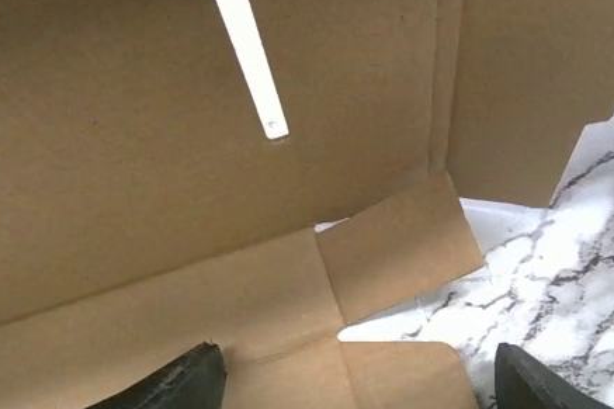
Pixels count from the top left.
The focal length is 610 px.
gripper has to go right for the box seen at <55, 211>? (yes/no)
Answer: no
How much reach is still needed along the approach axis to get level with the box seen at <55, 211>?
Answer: about 0.6 cm
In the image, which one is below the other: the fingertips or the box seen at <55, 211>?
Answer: the fingertips
